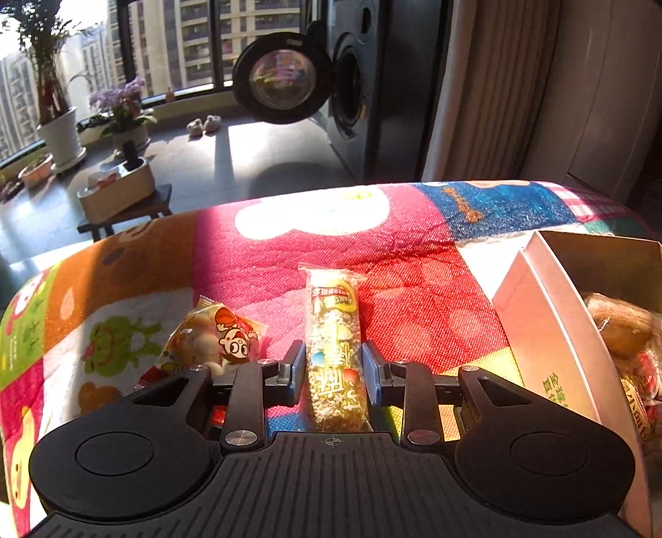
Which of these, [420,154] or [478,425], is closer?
[478,425]

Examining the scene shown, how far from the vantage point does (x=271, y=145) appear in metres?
1.630

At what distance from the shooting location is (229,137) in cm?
171.8

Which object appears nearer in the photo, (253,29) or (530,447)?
(530,447)

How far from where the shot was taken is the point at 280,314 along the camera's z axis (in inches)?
7.63

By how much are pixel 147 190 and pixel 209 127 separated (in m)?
1.269

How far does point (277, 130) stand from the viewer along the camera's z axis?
5.781ft

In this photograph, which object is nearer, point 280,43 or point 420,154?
point 420,154

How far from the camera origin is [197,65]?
1.799 m

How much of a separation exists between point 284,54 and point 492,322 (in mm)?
1565

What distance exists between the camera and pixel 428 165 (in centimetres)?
76.3

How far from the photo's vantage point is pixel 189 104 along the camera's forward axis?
1843 millimetres

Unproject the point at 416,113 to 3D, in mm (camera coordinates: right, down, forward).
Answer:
(239, -457, 771)

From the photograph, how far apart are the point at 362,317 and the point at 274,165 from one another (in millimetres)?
1444

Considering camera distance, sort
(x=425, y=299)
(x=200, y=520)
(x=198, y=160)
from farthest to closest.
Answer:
(x=198, y=160)
(x=425, y=299)
(x=200, y=520)

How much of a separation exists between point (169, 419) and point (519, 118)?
917 mm

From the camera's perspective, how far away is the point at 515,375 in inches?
6.51

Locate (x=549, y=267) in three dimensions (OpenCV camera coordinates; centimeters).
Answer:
(12.6, -0.4, 14.6)

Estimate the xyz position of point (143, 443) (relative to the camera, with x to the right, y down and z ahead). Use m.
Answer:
(-0.042, 0.037, 0.051)

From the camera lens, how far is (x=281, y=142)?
1.653 metres

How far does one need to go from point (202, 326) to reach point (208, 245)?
93mm

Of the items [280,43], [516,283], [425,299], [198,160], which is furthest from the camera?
[198,160]

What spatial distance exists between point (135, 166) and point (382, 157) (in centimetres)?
85.7
